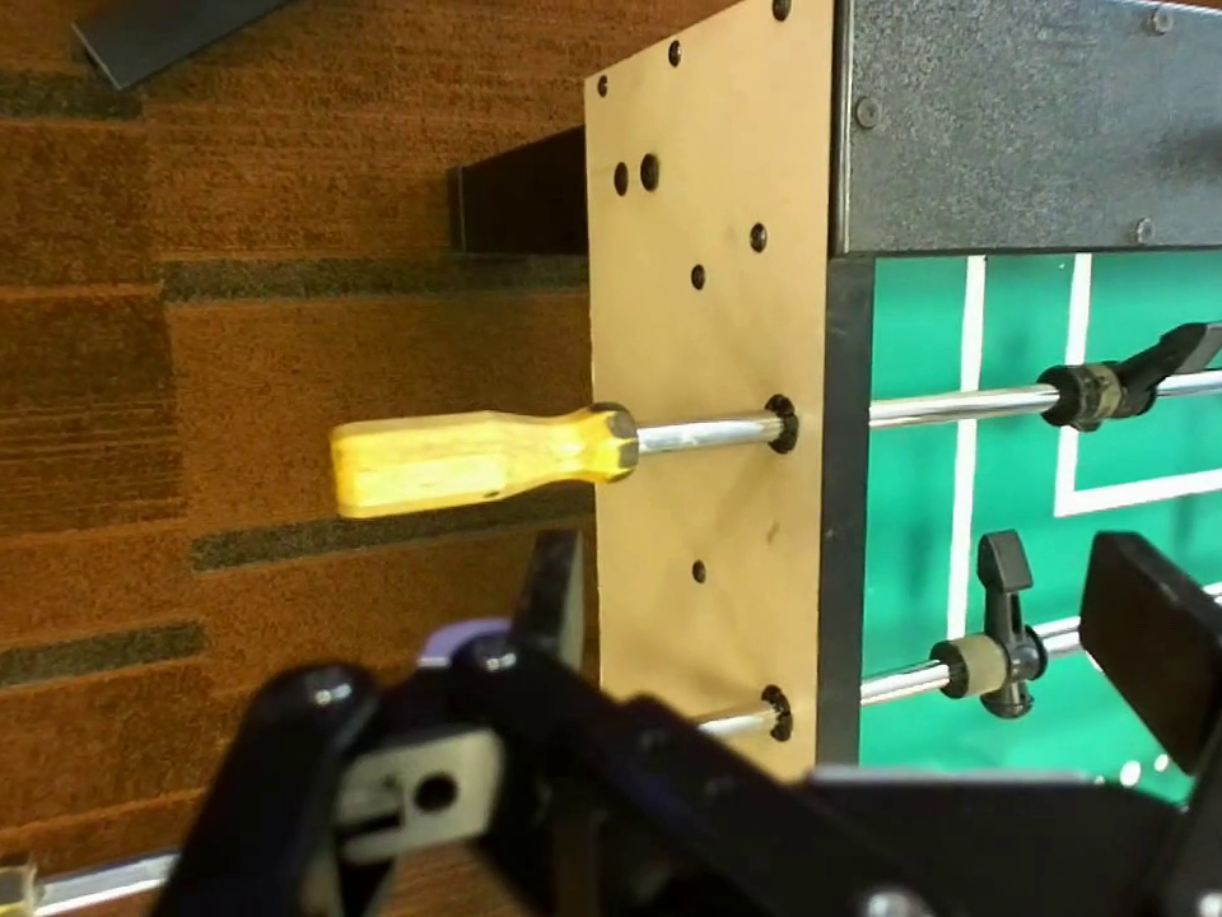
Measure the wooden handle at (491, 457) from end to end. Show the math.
Actual size ≈ 12.4 cm
Edges: (335, 472), (636, 445)
Apparent size = sqrt((636 - 335)^2 + (472 - 445)^2) = 302 px
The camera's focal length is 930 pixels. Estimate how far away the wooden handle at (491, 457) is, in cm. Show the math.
Distance = focal length * actual size / apparent size = 930 * 12.4 / 302 = 38.2 cm
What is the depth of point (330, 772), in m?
0.093
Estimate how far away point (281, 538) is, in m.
1.173
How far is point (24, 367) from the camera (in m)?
1.020
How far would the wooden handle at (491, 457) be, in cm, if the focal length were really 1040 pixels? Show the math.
Distance = focal length * actual size / apparent size = 1040 * 12.4 / 302 = 42.7 cm
